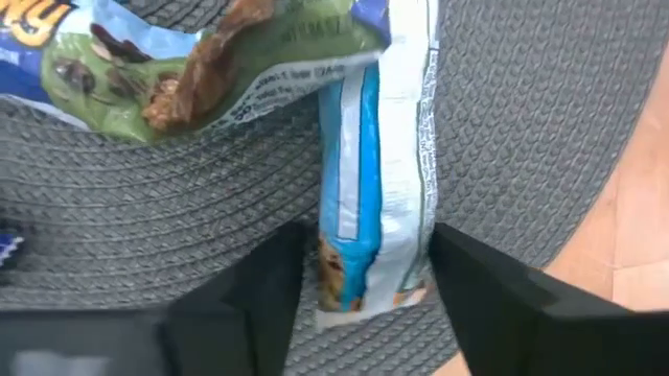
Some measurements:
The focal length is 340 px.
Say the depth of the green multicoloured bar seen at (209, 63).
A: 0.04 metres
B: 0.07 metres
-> B
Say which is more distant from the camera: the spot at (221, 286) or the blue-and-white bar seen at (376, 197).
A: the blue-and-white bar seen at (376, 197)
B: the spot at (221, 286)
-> A
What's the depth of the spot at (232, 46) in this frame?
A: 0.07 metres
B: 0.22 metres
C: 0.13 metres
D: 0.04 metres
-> A
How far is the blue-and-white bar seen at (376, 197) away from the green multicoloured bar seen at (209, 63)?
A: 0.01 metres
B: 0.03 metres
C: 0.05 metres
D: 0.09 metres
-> C
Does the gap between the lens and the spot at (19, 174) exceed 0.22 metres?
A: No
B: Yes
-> A
